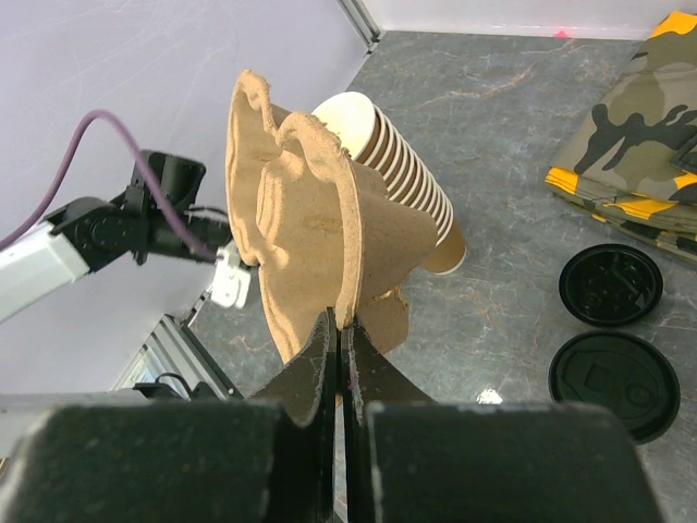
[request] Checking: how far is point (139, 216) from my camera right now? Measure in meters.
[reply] 0.464 meters.
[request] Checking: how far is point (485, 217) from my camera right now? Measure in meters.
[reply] 0.558 meters.
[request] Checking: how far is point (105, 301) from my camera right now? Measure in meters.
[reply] 0.779 meters.
